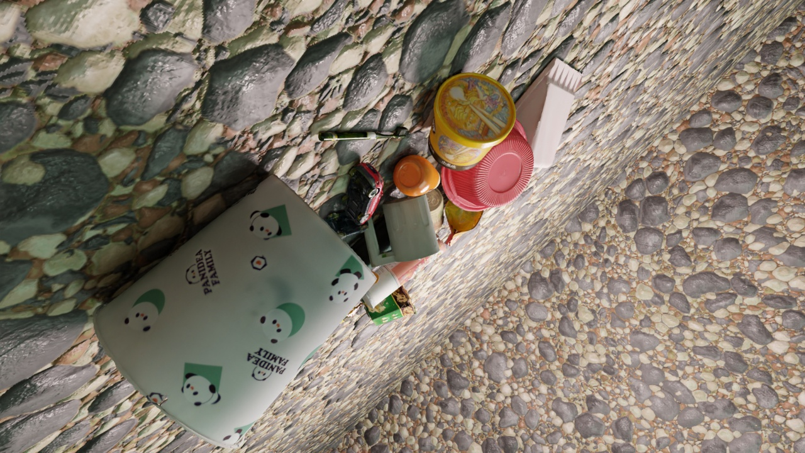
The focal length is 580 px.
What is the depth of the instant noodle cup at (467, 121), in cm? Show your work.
Edges: (468, 72), (468, 169)
Real span ~ 14.5 cm
Apparent span = 169 - 72 = 97 px
Distance = focal length * real span / apparent span = 580 * 14.5 / 97 = 86.7 cm
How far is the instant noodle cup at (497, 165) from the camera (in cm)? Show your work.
Edges: (448, 198), (531, 147)
Real span ~ 17.5 cm
Apparent span = sqrt((531 - 448)**2 + (198 - 147)**2) = 97 px
Distance = focal length * real span / apparent span = 580 * 17.5 / 97 = 104.6 cm
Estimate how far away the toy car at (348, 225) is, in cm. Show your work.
Edges: (329, 213), (361, 233)
Real span ~ 6.0 cm
Apparent span = sqrt((361 - 329)**2 + (233 - 213)**2) = 38 px
Distance = focal length * real span / apparent span = 580 * 6.0 / 38 = 91.6 cm
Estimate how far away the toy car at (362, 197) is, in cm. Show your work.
Edges: (370, 163), (357, 225)
Real span ~ 9.6 cm
Apparent span = sqrt((370 - 357)**2 + (225 - 163)**2) = 63 px
Distance = focal length * real span / apparent span = 580 * 9.6 / 63 = 88.4 cm
